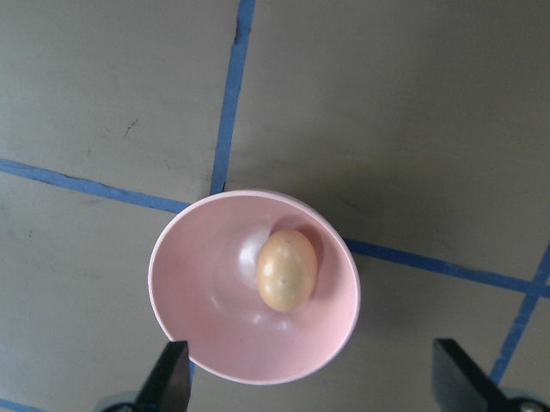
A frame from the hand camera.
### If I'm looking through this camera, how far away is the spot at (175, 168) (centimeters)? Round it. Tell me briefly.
Depth: 29 centimetres.

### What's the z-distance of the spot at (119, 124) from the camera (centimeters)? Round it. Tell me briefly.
I'd say 28 centimetres.

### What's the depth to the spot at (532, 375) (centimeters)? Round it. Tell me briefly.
About 30 centimetres.

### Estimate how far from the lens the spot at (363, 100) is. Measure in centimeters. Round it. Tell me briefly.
It's 26 centimetres away.

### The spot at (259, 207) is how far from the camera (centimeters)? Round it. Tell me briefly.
Maybe 26 centimetres.

